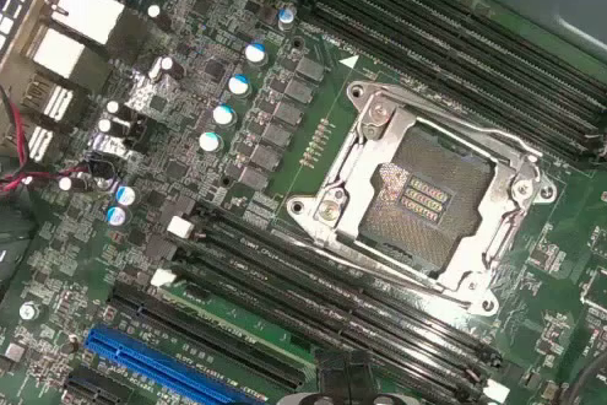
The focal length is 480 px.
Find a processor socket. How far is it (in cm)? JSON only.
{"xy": [426, 195], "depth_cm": 21.9}
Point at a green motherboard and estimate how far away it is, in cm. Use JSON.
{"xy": [597, 271], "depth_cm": 22.4}
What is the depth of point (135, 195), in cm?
21.8
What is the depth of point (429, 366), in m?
0.222
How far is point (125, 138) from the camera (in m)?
0.217
